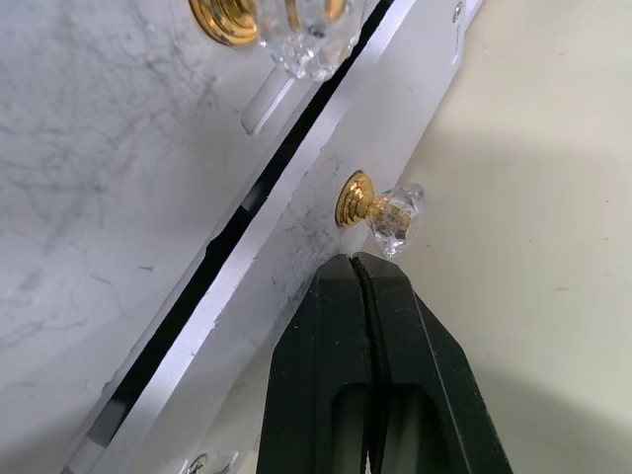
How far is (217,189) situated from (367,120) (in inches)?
1.57

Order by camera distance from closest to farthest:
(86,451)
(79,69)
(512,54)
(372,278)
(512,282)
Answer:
(79,69) → (86,451) → (372,278) → (512,282) → (512,54)

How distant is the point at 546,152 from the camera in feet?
0.394

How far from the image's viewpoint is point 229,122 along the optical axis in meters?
0.060

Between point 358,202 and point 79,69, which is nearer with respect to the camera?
point 79,69

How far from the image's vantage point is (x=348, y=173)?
0.284 ft

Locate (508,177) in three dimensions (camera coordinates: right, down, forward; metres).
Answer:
(0.060, -0.017, 0.120)

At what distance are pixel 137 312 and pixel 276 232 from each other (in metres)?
0.026

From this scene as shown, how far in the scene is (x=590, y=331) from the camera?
0.317 ft

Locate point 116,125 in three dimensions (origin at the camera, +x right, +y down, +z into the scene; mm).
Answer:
(-25, -13, 48)

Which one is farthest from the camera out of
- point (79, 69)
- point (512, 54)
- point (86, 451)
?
point (512, 54)

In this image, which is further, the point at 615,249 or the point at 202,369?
the point at 615,249

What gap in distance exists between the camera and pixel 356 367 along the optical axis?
6.1 centimetres

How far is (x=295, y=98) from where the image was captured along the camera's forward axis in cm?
7.1

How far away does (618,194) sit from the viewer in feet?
0.358

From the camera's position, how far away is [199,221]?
2.47 inches

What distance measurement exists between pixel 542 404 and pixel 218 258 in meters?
0.084

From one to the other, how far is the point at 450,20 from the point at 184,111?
0.297ft

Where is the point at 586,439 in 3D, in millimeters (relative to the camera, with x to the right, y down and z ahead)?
(62, 47, 88)

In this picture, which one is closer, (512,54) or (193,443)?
(193,443)

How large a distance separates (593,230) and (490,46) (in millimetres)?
79

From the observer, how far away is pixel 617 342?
0.308 feet
